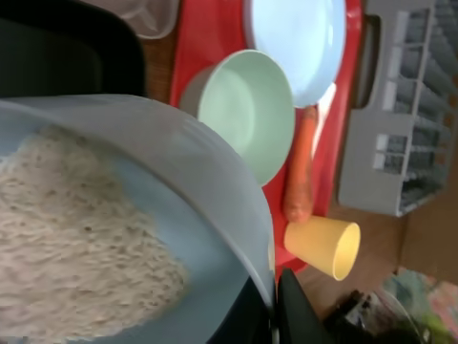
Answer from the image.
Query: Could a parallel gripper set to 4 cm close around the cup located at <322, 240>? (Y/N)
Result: N
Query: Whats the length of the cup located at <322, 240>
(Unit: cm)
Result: Around 10.2 cm
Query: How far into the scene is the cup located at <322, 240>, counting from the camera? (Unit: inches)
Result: Around 15.4 in
